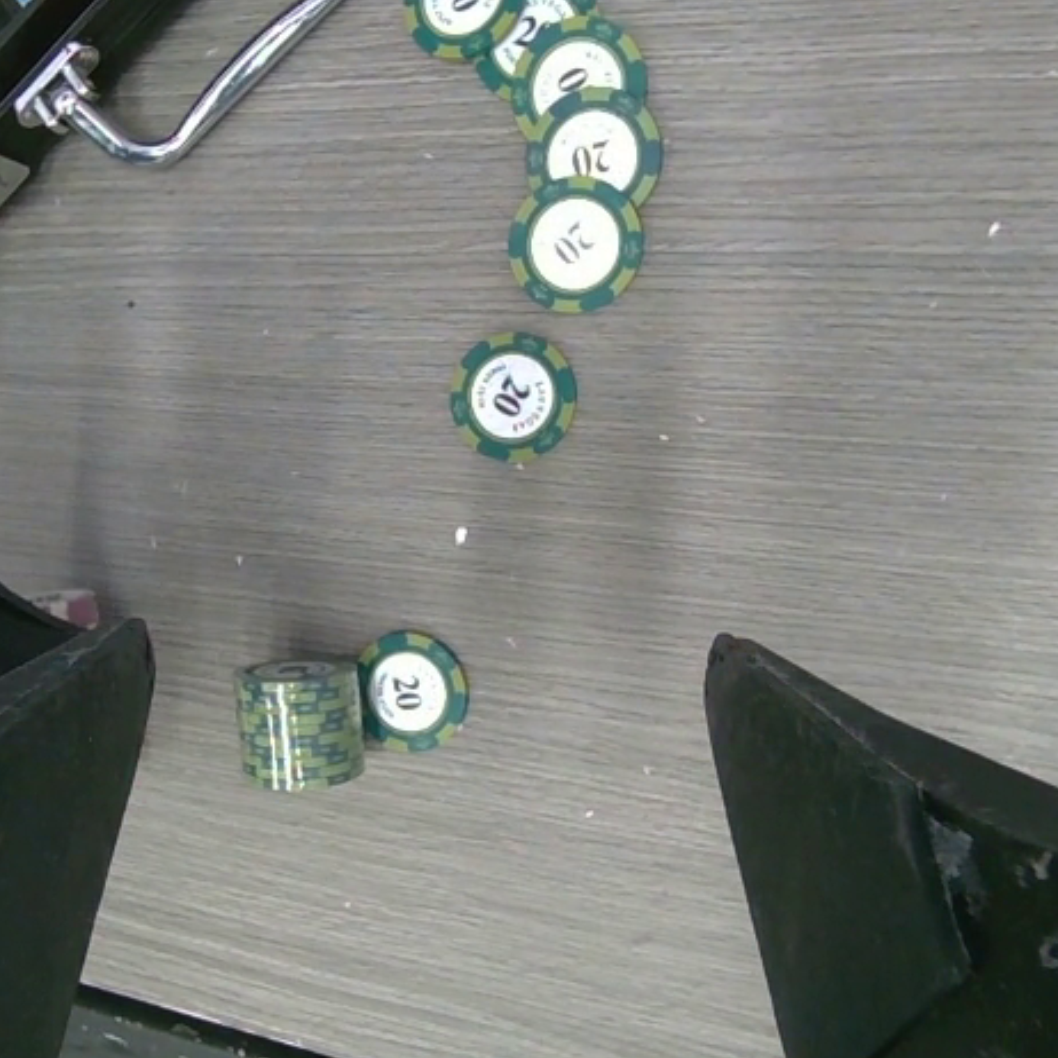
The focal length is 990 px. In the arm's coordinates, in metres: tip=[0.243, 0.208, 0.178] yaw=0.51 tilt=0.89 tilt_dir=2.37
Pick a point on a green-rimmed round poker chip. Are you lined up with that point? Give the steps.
Green-rimmed round poker chip: pixel (511, 392)
Going straight down, the gripper lands at: (611, 581)
Error right in the image ≈ -0.030 m
Error up in the image ≈ 0.058 m
Image right, in the arm's axes = (cos(yaw), sin(yaw)) = (cos(0.51), sin(0.51)) = (0.873, 0.488)
Image up, in the arm's axes = (-sin(yaw), cos(yaw)) = (-0.488, 0.873)
Move = error right × image right + error up × image up = -0.030 × (0.873, 0.488) + 0.058 × (-0.488, 0.873) = (-0.054, 0.036) m
Goal = tip + move = (0.243, 0.208) + (-0.054, 0.036) = (0.189, 0.244) m
Length of the move = √((-0.054)² + 0.036²) = 0.065 m
Lined up (within 0.02 m)? 0.065 ≥ 0.02, so no
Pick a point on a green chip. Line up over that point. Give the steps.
Green chip: pixel (580, 227)
Going straight down, the gripper lands at: (611, 581)
Error right in the image ≈ -0.008 m
Error up in the image ≈ 0.106 m
Image right, in the arm's axes = (cos(yaw), sin(yaw)) = (cos(0.51), sin(0.51)) = (0.873, 0.488)
Image up, in the arm's axes = (-sin(yaw), cos(yaw)) = (-0.488, 0.873)
Move = error right × image right + error up × image up = -0.008 × (0.873, 0.488) + 0.106 × (-0.488, 0.873) = (-0.059, 0.089) m
Goal = tip + move = (0.243, 0.208) + (-0.059, 0.089) = (0.184, 0.297) m
Length of the move = √((-0.059)² + 0.089²) = 0.107 m
Lined up to begin with (within 0.02 m)? 0.107 ≥ 0.02, so no
